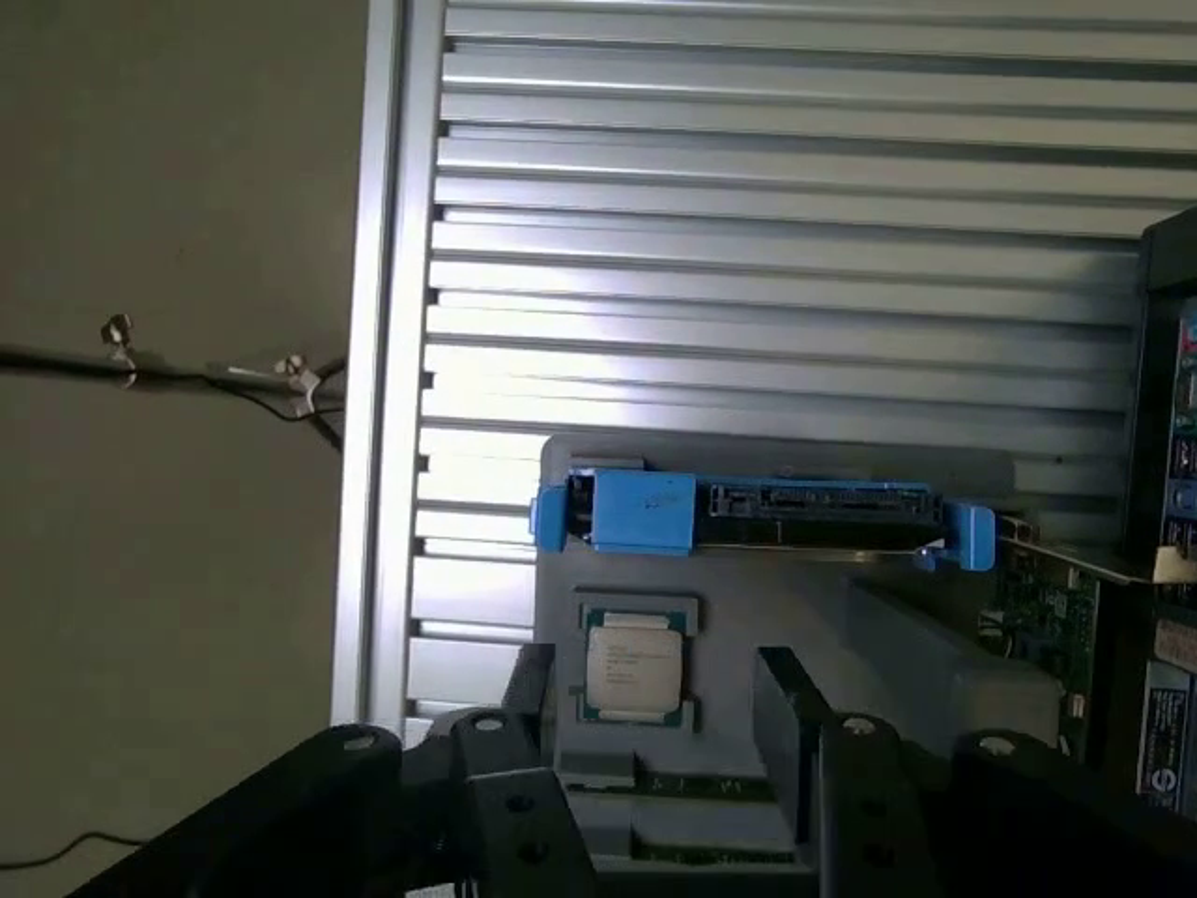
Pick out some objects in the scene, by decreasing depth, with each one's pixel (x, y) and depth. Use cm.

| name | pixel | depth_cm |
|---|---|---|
| black cable | [90, 371] | 48.1 |
| green circuit board | [646, 782] | 32.9 |
| cpu processor | [634, 661] | 32.0 |
| gray plastic tray | [868, 651] | 29.7 |
| green circuit board | [1042, 612] | 27.4 |

